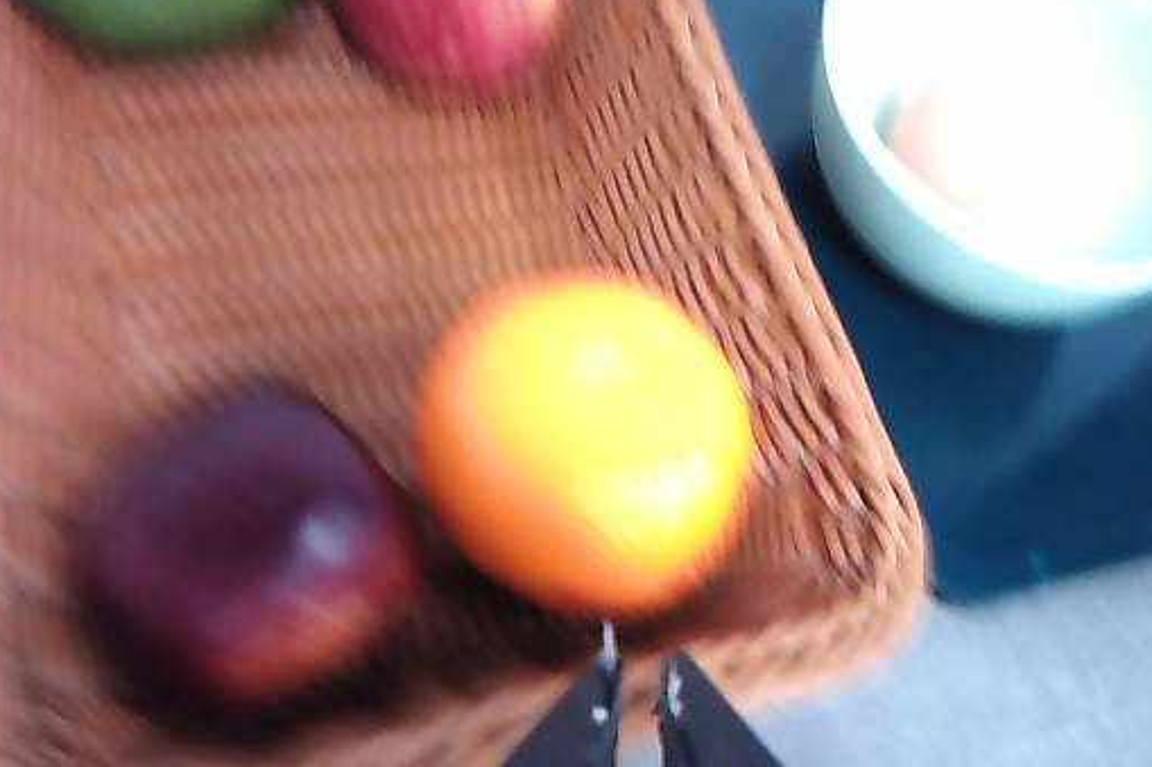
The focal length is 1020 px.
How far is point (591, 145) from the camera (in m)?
0.316
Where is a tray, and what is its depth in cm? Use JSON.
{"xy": [1067, 451], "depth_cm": 32.7}
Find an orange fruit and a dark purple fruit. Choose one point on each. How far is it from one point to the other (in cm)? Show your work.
Orange fruit: pixel (585, 428), depth ≈ 21.9 cm
Dark purple fruit: pixel (252, 553), depth ≈ 19.4 cm
Difference in the image plane ≈ 6.5 cm
Depth difference = 21.9 - 19.4 = 2.5 cm
Distance = sqrt(difference in the image plane^2 + depth difference^2) = sqrt(6.5^2 + 2.5^2) = 7.0 cm
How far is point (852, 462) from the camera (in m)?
0.241
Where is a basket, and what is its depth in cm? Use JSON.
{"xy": [136, 238], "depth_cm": 27.9}
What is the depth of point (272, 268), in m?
0.286
